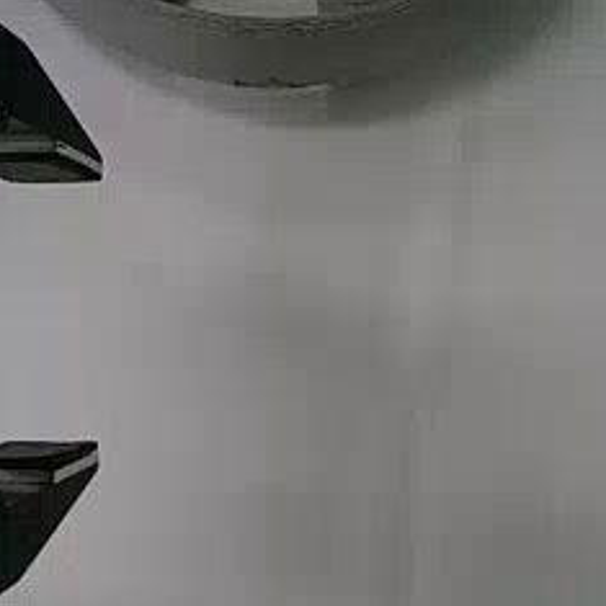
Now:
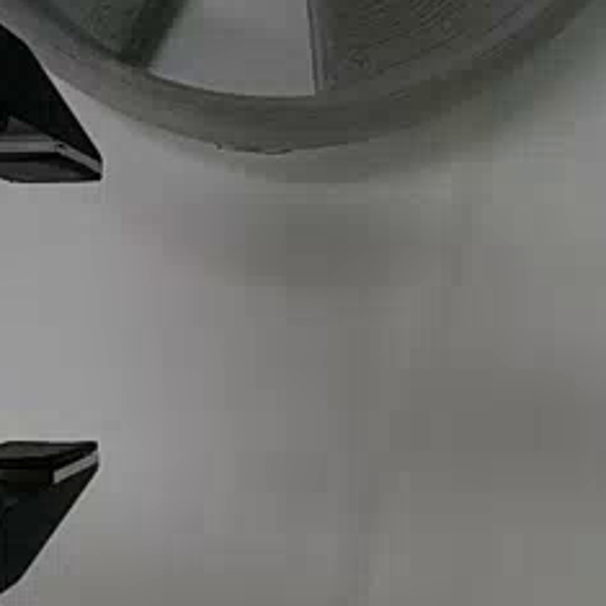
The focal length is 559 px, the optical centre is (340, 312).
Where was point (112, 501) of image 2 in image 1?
[125, 475]
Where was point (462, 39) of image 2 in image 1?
out of view
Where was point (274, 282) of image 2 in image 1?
[291, 226]
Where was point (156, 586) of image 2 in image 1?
[174, 575]
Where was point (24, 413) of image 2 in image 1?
[34, 383]
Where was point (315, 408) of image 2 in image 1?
[340, 352]
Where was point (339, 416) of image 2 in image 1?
[365, 359]
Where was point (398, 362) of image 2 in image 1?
[421, 297]
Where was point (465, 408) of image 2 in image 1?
[494, 341]
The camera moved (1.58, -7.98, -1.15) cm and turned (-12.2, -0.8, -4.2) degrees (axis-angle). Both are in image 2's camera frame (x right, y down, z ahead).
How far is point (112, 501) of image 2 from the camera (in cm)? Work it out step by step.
Match in image 1: (125, 475)
Lens distortion: small
Without the rotation = (125, 475) rotated by (12.2, 0.8, 4.2) degrees = (135, 336)
Parallax in y = 336 - 501 = -165 px
Pixels from centre = 336 - 312 = 24 px
Depth = (focal length × move down - pixels from centre × move ahead) / parallax = (559 × (-7.98) - 24 × (-1.15)) / (-165) = (-4460.82 - (-27.6)) / (-165) = -4433.22 / (-165) = 26.9 cm
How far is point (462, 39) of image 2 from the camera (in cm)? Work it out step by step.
Match in image 1: out of view, so can't triangulate
Estimated depth ≈ 20.2 cm
